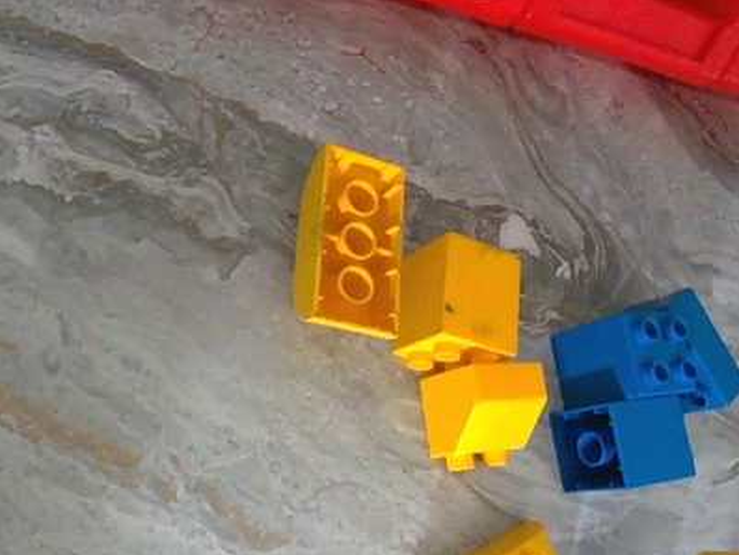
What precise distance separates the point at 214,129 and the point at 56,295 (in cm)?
8.3

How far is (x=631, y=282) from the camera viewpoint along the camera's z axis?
0.346 m

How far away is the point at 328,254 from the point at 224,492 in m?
0.085

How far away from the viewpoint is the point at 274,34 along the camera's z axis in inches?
11.26

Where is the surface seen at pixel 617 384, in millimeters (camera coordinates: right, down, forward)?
(94, 41, 285)

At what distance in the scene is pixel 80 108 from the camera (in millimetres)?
237

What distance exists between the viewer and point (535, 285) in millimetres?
315

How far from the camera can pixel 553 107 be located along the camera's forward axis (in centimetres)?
35.5

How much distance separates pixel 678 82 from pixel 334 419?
0.931 ft

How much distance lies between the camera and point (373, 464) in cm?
25.2

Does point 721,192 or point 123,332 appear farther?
point 721,192

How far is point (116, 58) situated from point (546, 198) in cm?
19.0

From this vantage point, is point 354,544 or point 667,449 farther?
point 667,449

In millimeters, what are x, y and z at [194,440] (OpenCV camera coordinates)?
(-55, 51, 223)

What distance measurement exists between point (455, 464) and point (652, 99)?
23.8 cm

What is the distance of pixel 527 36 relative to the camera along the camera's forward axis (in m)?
0.361

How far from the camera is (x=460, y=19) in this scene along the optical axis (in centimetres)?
34.1

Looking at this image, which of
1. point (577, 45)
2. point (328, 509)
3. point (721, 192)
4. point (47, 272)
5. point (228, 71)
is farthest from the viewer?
point (721, 192)

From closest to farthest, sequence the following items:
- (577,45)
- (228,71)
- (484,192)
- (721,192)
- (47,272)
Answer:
(47,272)
(228,71)
(484,192)
(577,45)
(721,192)

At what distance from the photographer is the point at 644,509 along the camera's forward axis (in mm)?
309

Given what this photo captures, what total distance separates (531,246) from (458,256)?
0.074m

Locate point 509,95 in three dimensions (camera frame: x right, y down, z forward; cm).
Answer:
(6.2, -8.1, 34.2)

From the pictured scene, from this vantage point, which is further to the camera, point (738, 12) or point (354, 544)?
point (738, 12)
